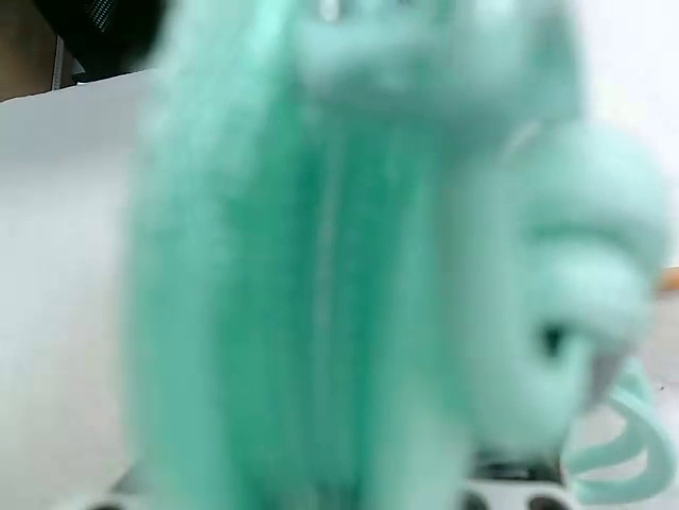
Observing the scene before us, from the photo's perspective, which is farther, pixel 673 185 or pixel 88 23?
pixel 88 23

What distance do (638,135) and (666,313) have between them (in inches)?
4.55

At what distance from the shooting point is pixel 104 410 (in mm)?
239

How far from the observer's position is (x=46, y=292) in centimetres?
28.2

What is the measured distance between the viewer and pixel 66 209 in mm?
318

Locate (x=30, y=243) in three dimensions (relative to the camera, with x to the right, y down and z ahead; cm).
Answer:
(-19.5, -0.7, 30.5)

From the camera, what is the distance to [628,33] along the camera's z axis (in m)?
0.372

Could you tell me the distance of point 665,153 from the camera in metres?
0.298

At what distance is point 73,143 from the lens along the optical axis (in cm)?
35.5

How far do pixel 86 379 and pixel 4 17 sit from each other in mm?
918

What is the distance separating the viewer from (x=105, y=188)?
12.85 inches

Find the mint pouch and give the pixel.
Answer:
(319, 265)

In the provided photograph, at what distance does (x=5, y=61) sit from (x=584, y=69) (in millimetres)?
958

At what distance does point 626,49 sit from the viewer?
1.186 ft

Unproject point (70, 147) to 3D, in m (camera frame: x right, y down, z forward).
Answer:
(-0.197, -0.079, 0.353)

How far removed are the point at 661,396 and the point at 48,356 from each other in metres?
0.289

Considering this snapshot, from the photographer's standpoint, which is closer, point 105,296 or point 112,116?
point 105,296
